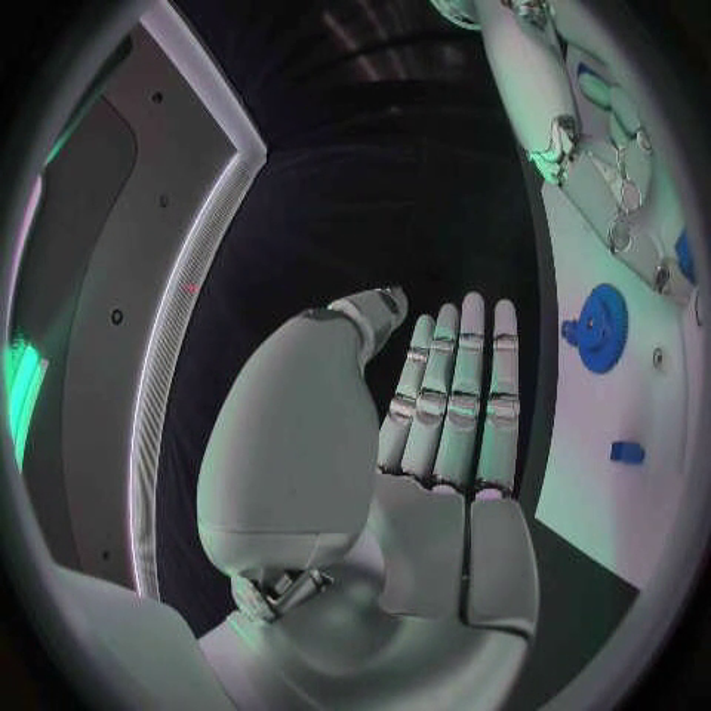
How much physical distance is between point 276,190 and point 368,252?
2.531ft

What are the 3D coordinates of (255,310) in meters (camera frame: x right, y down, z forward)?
(-0.436, -0.151, 0.764)

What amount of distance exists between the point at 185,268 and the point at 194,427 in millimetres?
745

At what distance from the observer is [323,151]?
90.2 centimetres

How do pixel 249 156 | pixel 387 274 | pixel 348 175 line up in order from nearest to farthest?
pixel 387 274, pixel 348 175, pixel 249 156

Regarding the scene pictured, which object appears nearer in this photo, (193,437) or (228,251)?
(193,437)

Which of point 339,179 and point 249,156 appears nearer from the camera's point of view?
point 339,179

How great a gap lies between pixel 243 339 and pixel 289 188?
69.8 cm

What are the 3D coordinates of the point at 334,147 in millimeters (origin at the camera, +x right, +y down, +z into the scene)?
(-144, -929, 884)

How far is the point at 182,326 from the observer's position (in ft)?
2.990

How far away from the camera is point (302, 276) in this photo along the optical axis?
71.8 centimetres

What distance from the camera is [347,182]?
769mm

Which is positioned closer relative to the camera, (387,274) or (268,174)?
(387,274)

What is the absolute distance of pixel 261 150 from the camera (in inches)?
43.73

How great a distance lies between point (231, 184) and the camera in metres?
1.009

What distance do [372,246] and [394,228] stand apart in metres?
0.093

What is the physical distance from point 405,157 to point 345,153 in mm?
335

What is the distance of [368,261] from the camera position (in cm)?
63.8

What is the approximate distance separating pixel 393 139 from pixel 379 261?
61.5 cm

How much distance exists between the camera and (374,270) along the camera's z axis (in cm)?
62.1

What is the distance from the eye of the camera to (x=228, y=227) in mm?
1052

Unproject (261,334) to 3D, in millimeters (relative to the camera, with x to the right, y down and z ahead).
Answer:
(-383, -67, 724)

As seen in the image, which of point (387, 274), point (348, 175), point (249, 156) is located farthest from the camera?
point (249, 156)
